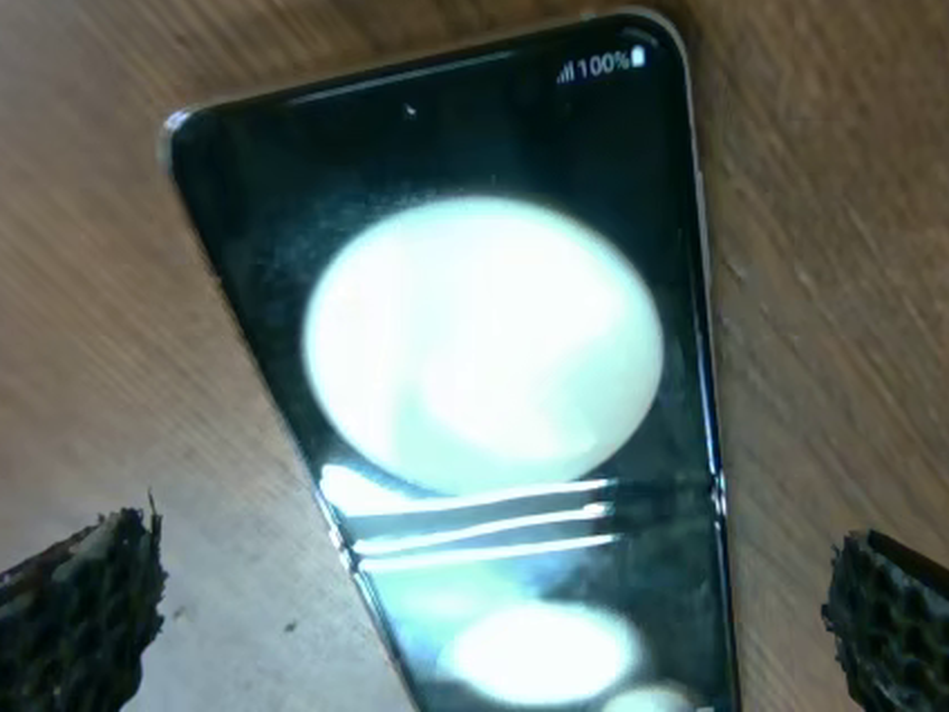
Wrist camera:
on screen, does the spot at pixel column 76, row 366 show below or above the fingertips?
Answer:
Above
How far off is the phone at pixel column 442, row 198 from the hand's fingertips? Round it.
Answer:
Roughly 5 centimeters
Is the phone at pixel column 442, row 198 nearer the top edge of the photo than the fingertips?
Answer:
Yes
